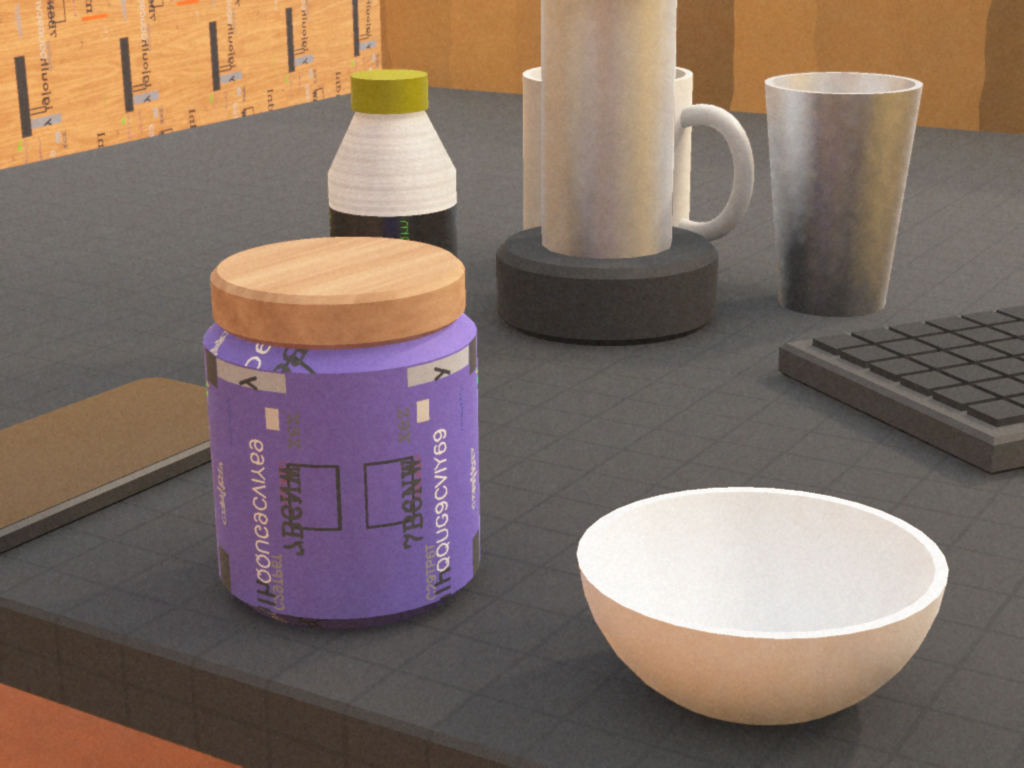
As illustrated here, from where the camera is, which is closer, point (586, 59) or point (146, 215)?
point (586, 59)

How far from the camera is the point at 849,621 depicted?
0.451 metres

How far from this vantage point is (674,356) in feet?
2.349

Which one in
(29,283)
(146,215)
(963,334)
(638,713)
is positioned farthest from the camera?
(146,215)

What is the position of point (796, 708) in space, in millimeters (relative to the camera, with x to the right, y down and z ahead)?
(68, 77, 399)

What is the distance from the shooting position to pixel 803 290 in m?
0.773

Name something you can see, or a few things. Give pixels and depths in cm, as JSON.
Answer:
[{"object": "cup", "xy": [838, 185], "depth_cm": 74.6}, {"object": "bowl", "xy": [761, 588], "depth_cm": 46.6}]

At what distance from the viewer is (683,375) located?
2.266 ft

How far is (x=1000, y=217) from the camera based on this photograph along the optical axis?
967 mm

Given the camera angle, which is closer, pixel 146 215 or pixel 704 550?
pixel 704 550

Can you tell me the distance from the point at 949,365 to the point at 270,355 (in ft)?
1.000

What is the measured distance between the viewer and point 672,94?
28.81 inches

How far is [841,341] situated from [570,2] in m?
0.183

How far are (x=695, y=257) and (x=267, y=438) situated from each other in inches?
12.92

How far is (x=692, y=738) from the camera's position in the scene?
0.414m

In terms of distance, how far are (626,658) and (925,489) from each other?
194 mm

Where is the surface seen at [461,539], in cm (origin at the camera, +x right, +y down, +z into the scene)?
(-1.4, 4.5, 48.0)

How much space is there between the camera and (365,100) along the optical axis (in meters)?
0.640
